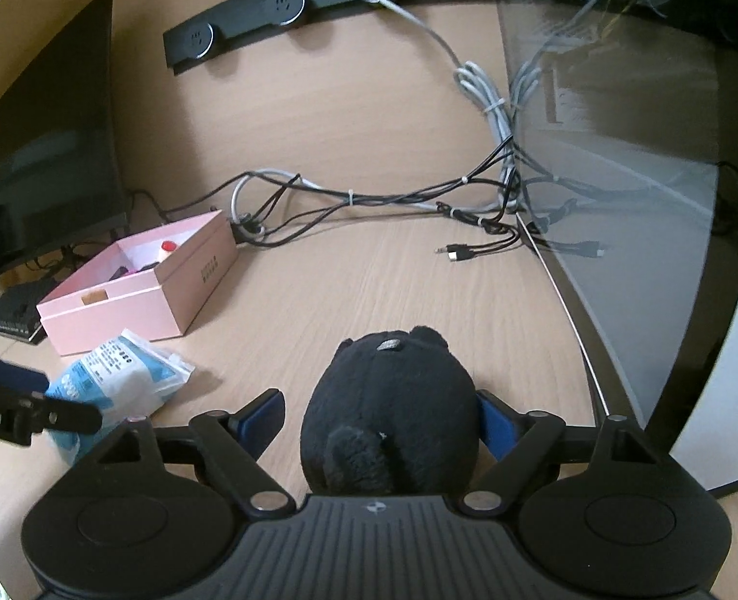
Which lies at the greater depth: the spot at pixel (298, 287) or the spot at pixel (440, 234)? spot at pixel (440, 234)
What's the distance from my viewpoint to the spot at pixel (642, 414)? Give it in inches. 4.0
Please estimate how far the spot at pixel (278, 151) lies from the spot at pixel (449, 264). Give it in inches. 12.5
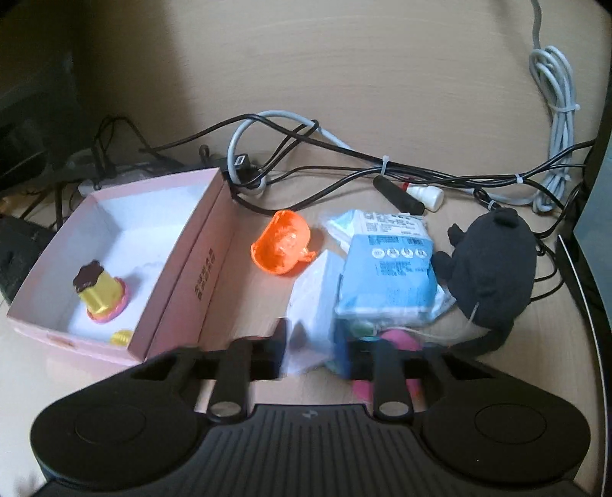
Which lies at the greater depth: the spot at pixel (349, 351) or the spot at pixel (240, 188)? spot at pixel (240, 188)
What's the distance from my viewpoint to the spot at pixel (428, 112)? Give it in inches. 10.1
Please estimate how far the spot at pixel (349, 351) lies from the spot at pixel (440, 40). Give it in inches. 11.5
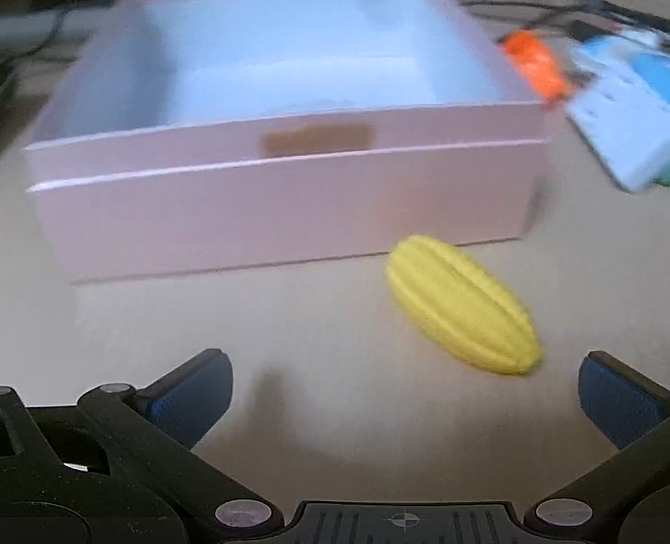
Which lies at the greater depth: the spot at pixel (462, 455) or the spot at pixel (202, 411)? spot at pixel (462, 455)
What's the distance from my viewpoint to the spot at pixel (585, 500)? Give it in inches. 2.5
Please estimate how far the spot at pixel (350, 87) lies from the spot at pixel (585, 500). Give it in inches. 11.9
